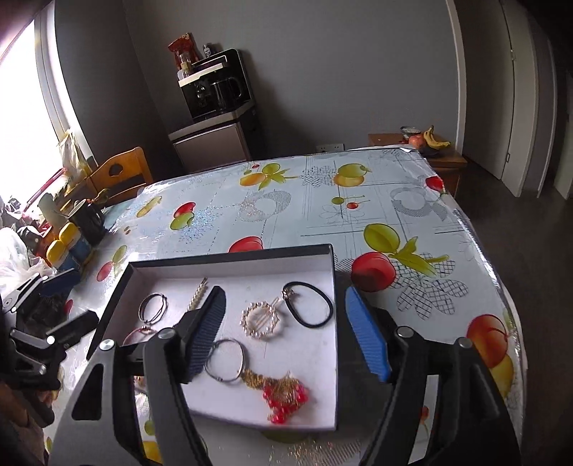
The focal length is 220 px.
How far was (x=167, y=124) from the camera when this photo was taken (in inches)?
49.67

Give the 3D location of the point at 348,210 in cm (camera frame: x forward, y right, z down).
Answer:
(31.2, 9.5, -3.6)

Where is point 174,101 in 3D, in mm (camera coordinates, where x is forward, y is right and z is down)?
(1138, -727, -887)

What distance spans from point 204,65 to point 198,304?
4.176 feet

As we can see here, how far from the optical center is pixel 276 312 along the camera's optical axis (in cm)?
21.1

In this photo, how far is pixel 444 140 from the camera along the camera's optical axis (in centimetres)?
103.5

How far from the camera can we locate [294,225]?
314 millimetres

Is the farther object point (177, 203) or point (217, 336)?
point (177, 203)

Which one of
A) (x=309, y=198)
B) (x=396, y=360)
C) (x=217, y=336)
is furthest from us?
(x=309, y=198)

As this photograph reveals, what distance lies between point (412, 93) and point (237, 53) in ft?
3.340

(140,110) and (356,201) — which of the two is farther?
(140,110)

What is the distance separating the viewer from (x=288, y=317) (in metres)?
0.211

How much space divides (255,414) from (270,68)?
4.501 feet

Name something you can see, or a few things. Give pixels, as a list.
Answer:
- plain metal ring bangle (226, 360)
- dark mug (88, 217)

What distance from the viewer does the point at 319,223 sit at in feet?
1.001

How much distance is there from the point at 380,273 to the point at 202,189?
414 millimetres

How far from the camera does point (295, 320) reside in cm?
20.6

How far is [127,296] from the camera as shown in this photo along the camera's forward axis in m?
0.258
